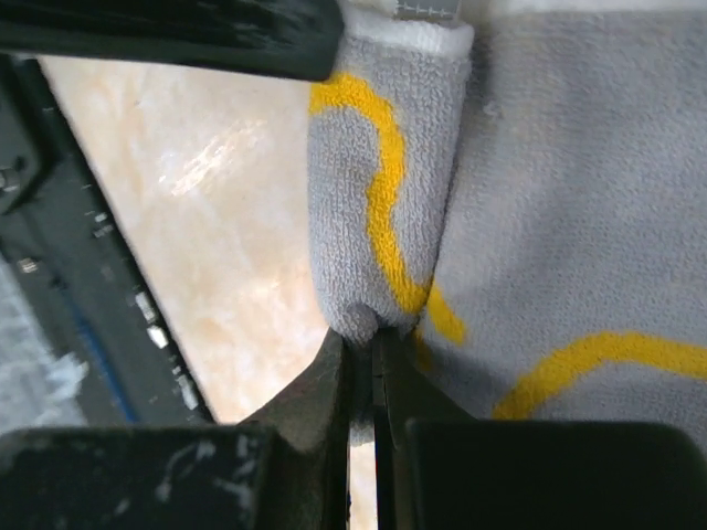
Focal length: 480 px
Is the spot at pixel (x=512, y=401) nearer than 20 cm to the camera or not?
yep
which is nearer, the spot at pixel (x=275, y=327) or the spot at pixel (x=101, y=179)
the spot at pixel (x=275, y=327)
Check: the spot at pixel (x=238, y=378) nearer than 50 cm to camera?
yep
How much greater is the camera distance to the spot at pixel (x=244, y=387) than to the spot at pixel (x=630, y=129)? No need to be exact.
12 cm
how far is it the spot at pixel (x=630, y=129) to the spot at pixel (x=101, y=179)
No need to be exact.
22 cm
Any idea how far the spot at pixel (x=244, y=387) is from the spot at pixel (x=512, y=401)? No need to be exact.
13 cm
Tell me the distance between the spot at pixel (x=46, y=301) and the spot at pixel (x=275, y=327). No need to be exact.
17 cm
